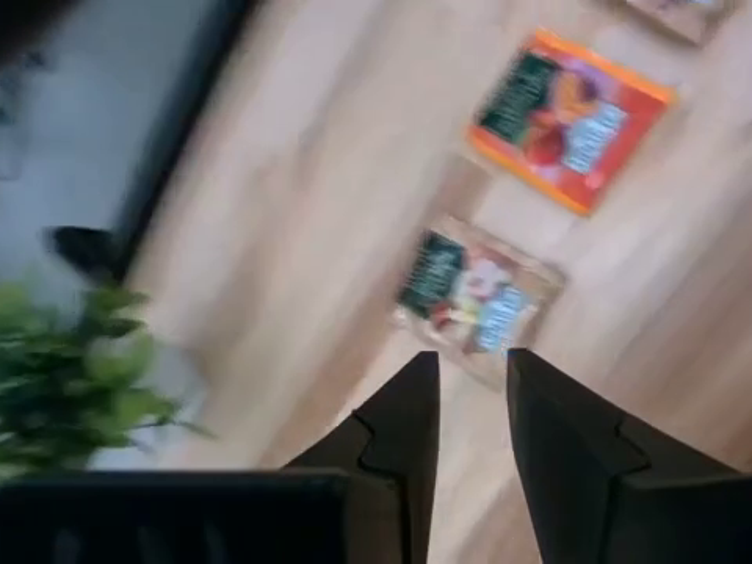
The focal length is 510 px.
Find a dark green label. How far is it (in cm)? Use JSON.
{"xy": [522, 94], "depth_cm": 24.9}
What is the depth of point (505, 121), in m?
0.25
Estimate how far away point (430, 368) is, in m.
0.10
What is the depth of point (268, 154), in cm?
33.8
